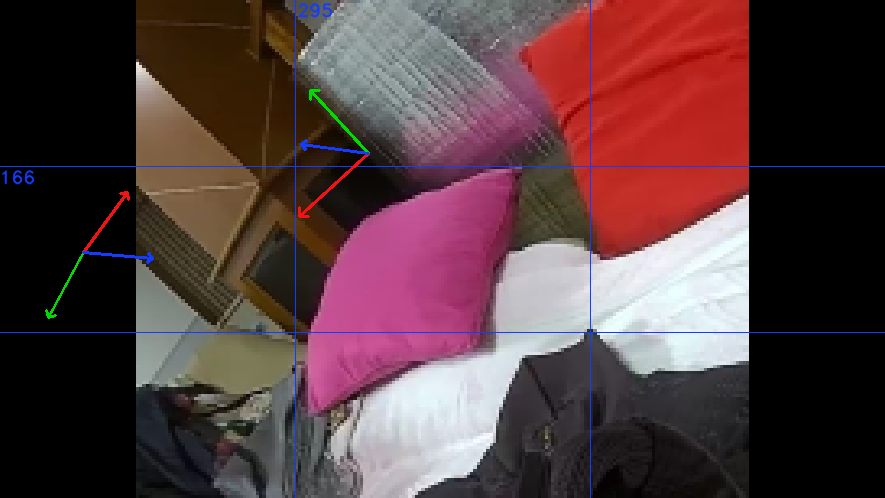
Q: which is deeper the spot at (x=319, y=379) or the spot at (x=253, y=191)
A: The spot at (x=253, y=191)
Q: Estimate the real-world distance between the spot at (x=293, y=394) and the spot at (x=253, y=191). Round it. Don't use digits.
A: Forty centimetres
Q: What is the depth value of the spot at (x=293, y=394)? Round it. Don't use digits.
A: Eighty-seven centimetres
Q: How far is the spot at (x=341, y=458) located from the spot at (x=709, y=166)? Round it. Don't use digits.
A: Seventy-three centimetres
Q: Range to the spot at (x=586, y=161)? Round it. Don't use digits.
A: Seventy centimetres
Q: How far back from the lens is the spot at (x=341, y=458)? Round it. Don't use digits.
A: Eighty-one centimetres
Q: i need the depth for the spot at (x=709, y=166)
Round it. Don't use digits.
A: Fifty-five centimetres
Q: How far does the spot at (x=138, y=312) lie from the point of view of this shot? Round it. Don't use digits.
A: Three hundred seventy-five centimetres
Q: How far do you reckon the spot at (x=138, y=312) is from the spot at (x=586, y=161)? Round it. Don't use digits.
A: Four hundred twenty-one centimetres
